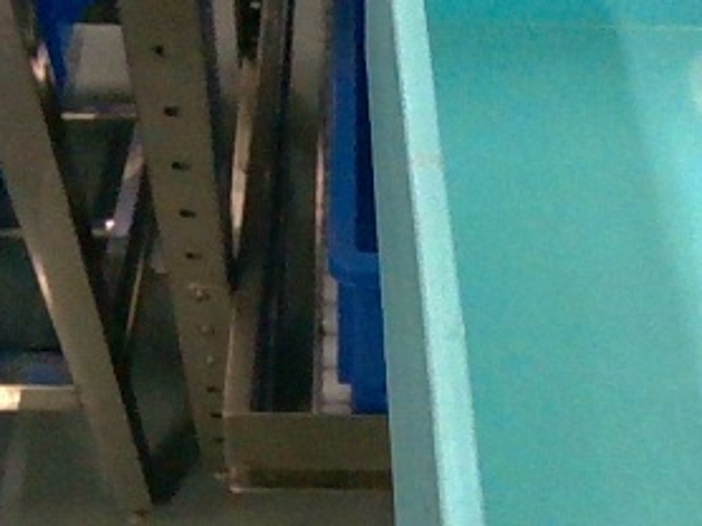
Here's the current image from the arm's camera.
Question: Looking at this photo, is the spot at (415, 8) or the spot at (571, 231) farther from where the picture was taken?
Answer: the spot at (571, 231)

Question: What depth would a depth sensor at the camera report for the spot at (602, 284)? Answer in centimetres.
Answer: about 22.0 centimeters

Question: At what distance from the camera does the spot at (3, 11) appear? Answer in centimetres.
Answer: about 60.0 centimeters

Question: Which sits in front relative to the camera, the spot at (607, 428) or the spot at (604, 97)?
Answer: the spot at (607, 428)

